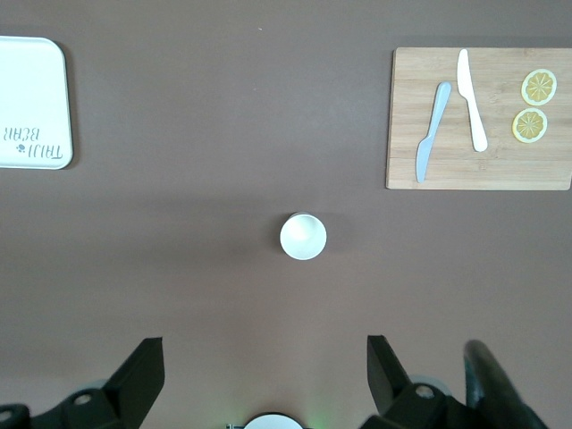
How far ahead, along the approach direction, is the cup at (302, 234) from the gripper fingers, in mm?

442 mm.

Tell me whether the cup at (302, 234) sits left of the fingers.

Nope.

